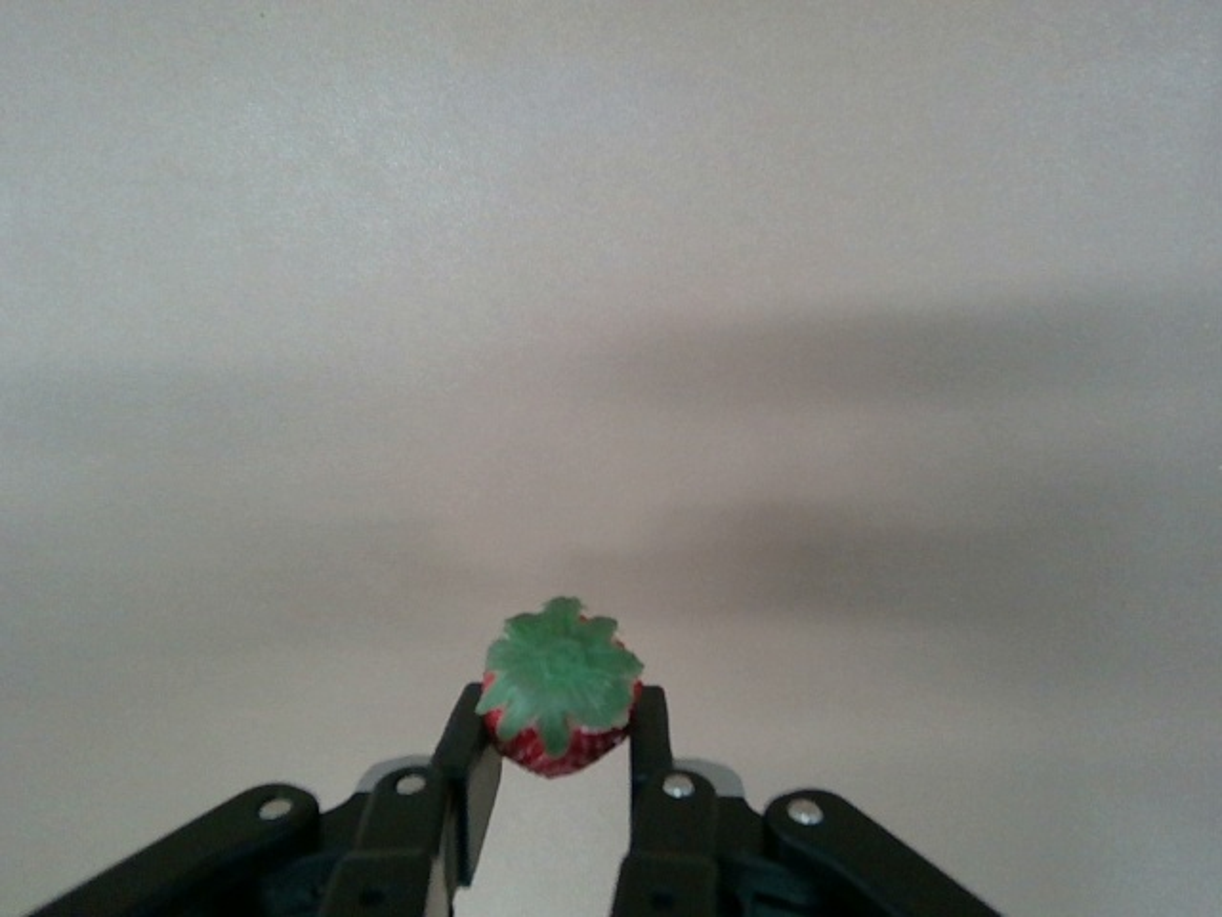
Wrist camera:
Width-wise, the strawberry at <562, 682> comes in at 1.1 inches.
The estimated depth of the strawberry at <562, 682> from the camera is 5.3 inches.
